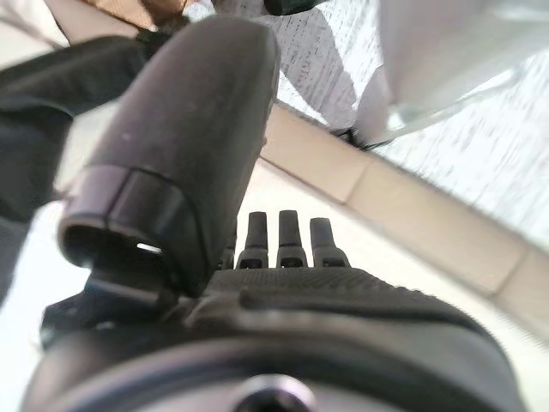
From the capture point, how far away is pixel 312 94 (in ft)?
1.801

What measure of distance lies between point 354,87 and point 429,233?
332mm

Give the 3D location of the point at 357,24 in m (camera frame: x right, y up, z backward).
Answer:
(0.199, 0.345, -0.496)

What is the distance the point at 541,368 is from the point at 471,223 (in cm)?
23.2

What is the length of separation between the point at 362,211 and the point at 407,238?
0.214 feet

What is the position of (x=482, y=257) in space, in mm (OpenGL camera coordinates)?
(295, -67, -333)

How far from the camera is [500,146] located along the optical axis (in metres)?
0.468

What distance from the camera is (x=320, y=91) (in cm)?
54.3

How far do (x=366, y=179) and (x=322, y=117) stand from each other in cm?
26.0

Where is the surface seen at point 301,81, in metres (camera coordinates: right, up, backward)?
(0.102, 0.260, -0.550)

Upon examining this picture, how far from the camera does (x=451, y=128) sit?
0.483m

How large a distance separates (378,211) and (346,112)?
0.927ft

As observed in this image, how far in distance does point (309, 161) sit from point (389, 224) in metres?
0.133

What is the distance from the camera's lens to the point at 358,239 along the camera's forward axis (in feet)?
1.121

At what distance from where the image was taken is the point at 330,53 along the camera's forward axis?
523mm

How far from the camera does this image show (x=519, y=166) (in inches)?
18.33

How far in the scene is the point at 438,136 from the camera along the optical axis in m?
0.490

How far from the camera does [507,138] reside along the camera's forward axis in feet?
1.518
